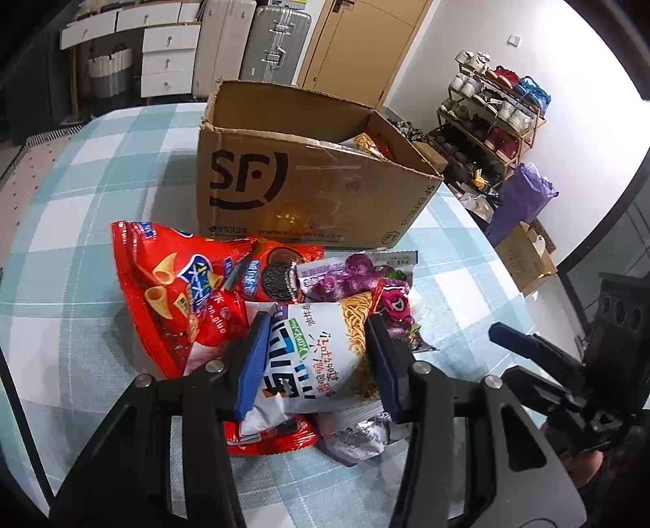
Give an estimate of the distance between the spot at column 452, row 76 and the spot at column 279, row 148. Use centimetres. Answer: Roughly 265.9 cm.
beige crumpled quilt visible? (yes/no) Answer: No.
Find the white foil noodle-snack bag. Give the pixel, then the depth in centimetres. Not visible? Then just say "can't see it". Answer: column 321, row 366, 10.3 cm
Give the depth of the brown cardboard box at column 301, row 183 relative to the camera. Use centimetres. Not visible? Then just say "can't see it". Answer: Roughly 17.5 cm.
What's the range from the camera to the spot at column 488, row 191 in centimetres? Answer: Roughly 127.3 cm.
